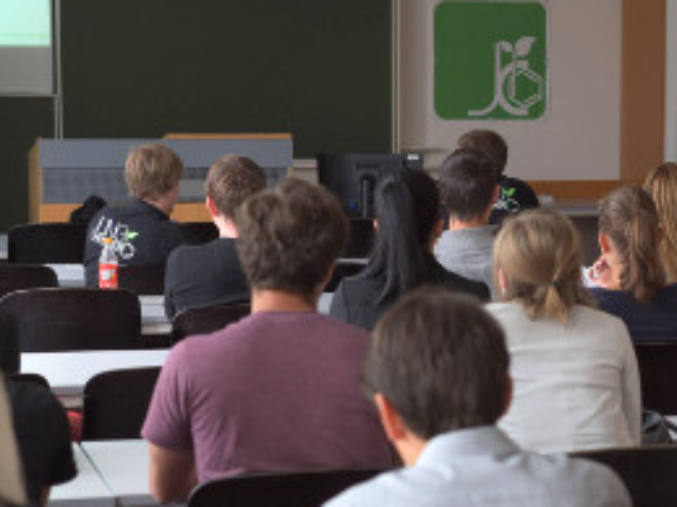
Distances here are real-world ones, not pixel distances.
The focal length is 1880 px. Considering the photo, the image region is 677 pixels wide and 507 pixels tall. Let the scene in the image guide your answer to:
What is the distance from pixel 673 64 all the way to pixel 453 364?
33.2 feet

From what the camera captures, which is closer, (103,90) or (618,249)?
(618,249)

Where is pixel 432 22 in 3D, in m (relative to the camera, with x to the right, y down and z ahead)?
(0.63, -1.53, 12.57)

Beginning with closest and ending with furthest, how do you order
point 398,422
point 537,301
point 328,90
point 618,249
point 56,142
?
point 398,422
point 537,301
point 618,249
point 56,142
point 328,90

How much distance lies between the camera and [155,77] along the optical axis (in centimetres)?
1210

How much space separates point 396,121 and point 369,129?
0.19 m

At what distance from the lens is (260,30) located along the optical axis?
40.2 feet

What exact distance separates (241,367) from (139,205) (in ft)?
11.4

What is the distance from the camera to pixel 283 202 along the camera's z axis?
3.89m

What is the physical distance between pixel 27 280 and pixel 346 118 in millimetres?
5707

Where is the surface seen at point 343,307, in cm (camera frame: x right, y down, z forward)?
(1, 14, 480)

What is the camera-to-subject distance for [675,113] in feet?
40.4

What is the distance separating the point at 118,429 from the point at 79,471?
751 millimetres

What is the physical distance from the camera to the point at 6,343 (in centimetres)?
435

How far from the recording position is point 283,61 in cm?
1232

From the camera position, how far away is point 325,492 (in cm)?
347

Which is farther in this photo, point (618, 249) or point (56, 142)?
point (56, 142)

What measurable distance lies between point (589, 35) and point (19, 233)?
560 cm

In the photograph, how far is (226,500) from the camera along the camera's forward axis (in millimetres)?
3417

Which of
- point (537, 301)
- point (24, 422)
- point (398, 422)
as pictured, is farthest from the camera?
point (537, 301)

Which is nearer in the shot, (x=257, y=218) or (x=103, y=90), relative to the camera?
(x=257, y=218)

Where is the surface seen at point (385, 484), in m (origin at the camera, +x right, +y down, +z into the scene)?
(0.06, 0.29, 2.38)

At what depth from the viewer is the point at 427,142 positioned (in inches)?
499
